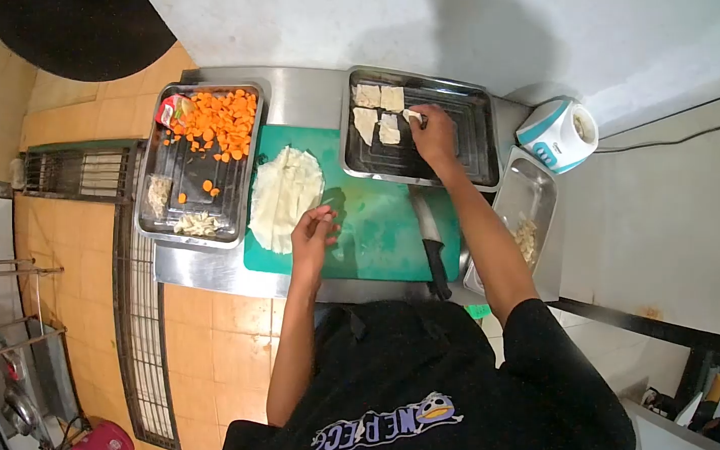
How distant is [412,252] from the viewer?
0.617 m

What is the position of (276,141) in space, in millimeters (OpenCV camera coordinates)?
(-167, -169, 597)

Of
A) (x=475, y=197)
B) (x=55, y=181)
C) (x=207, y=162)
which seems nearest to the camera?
(x=475, y=197)

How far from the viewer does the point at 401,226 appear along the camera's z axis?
0.617m

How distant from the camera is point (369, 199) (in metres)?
0.613

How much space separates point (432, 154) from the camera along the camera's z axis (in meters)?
0.542

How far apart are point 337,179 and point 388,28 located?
12.16 inches

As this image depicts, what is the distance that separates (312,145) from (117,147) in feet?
4.251

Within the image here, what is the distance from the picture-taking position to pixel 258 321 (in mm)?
1257

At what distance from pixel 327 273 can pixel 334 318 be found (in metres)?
0.091

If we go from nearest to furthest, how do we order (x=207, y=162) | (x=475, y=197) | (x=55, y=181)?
1. (x=475, y=197)
2. (x=207, y=162)
3. (x=55, y=181)

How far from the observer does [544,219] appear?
0.651m

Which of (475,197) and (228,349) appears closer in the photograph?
(475,197)

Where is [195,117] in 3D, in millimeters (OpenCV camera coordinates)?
(-357, -235, 580)

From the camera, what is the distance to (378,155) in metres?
0.615

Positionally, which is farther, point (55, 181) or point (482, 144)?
point (55, 181)

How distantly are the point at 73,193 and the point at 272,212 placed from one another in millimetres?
1541

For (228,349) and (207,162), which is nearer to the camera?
(207,162)

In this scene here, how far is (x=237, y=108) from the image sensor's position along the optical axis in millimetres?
592

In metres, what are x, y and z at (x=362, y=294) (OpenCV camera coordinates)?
(0.010, 0.278, 1.226)

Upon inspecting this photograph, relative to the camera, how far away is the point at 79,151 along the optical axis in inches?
43.60

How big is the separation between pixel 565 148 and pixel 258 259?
27.48 inches

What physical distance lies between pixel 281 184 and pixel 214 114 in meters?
0.225
